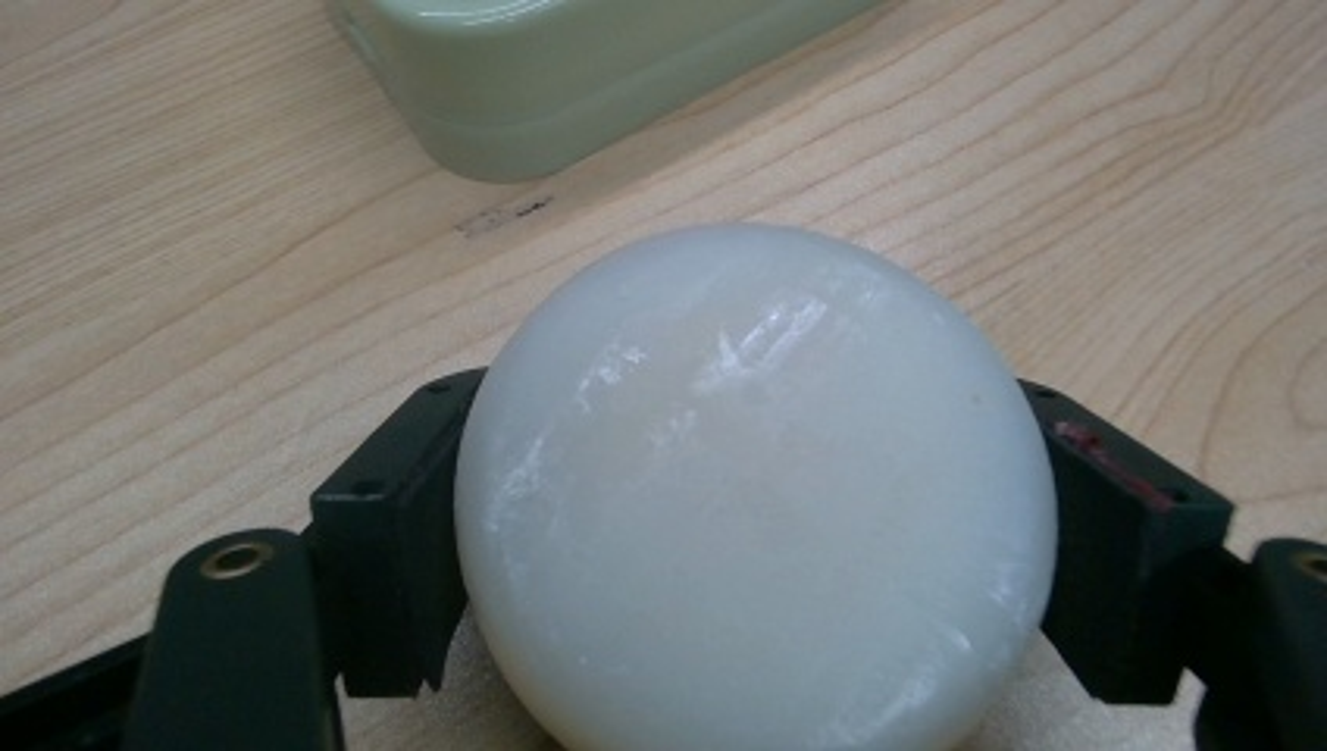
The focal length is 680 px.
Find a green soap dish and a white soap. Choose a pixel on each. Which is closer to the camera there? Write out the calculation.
Green soap dish: at (524, 79), depth ≈ 11.8 cm
White soap: at (758, 492), depth ≈ 5.9 cm
Comparison: 5.9 < 11.8
Answer: white soap
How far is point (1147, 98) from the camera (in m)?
0.14
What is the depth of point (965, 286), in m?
0.12
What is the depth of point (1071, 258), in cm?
12.4
